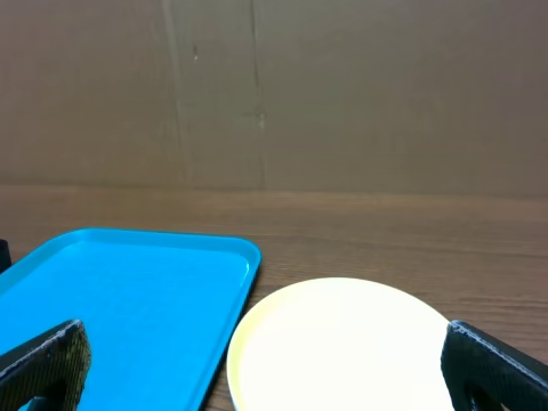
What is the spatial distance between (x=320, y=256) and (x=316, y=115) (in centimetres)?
24.7

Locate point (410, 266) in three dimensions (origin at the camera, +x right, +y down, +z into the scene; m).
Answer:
(0.156, 0.070, 0.427)

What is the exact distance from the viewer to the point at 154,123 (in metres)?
0.662

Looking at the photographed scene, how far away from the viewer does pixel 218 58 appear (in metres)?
0.590

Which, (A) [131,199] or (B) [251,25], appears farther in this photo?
(A) [131,199]

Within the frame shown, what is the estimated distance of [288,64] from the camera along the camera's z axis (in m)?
0.571

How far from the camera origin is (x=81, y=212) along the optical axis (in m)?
0.618

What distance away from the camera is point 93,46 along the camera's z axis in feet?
2.053

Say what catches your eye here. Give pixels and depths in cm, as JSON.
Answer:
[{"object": "plate", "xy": [347, 341], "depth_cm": 32.4}, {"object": "tray", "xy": [120, 298], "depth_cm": 39.9}]

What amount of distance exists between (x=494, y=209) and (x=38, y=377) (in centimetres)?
59.4

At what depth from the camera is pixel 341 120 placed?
0.588 m

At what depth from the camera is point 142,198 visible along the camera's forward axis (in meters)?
0.660

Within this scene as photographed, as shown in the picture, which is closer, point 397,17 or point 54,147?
point 397,17

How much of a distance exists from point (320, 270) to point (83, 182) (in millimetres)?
564

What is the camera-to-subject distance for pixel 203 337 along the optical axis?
342 millimetres

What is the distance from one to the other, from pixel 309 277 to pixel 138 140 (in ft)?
1.456

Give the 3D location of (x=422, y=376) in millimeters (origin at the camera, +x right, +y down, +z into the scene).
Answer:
(115, 132, 289)

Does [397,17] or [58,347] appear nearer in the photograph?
[58,347]
